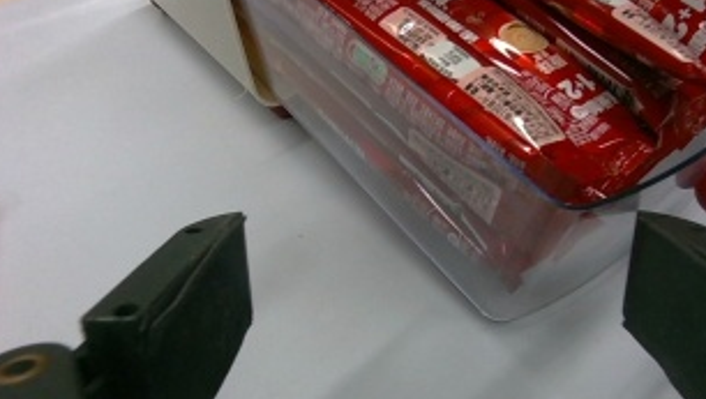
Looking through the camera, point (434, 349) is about 13.1 centimeters away.
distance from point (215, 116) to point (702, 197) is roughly 17.4 centimeters
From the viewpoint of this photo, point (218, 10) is 16.5 centimeters away.
